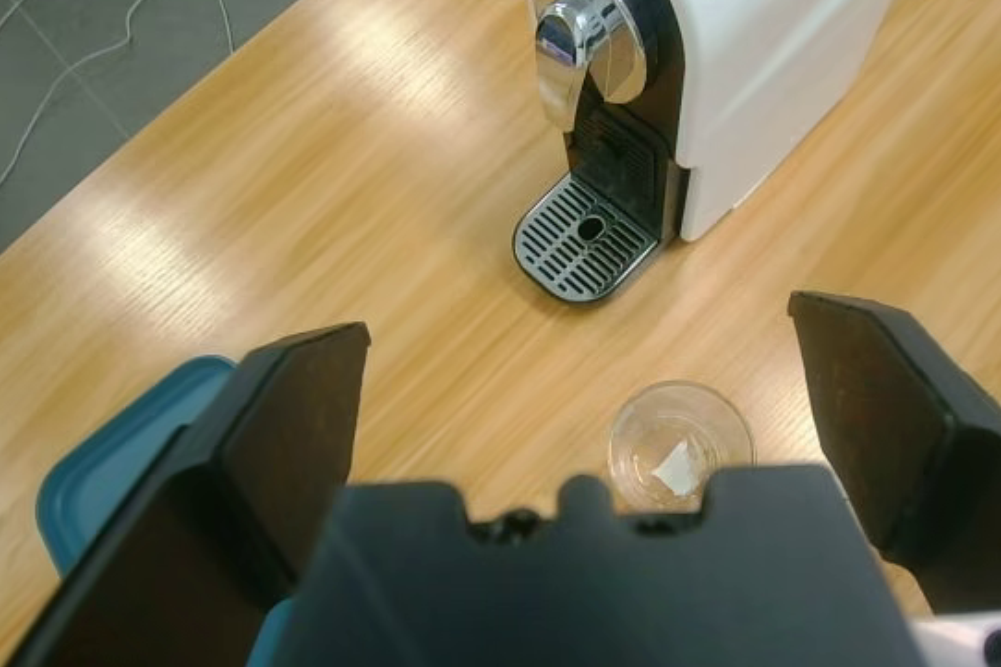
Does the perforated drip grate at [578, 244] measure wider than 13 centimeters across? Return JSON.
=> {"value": false}
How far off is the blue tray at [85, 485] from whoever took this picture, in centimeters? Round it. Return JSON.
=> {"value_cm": 38}
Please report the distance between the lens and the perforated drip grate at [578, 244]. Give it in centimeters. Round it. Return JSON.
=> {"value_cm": 37}
